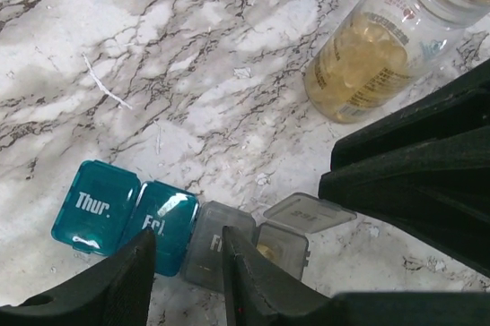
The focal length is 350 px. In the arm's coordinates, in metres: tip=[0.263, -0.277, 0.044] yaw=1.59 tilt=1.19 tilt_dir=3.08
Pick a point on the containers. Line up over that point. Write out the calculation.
Containers: pixel (167, 220)
Spot straight below the gripper: (186, 238)
Gap right in the image ≈ -0.009 m
Gap up in the image ≈ 0.008 m
Image right, in the arm's axes = (cos(yaw), sin(yaw)) = (cos(1.59), sin(1.59)) = (-0.019, 1.000)
Image up, in the arm's axes = (-sin(yaw), cos(yaw)) = (-1.000, -0.019)
Move = gap right × image right + gap up × image up = -0.009 × (-0.019, 1.000) + 0.008 × (-1.000, -0.019) = (-0.008, -0.009) m
Goal = tip + move = (0.263, -0.277) + (-0.008, -0.009) = (0.255, -0.286) m
Length of the move = √((-0.008)² + (-0.009)²) = 0.012 m
Lined up before the move (within 0.02 m)? 0.012 < 0.02, so yes
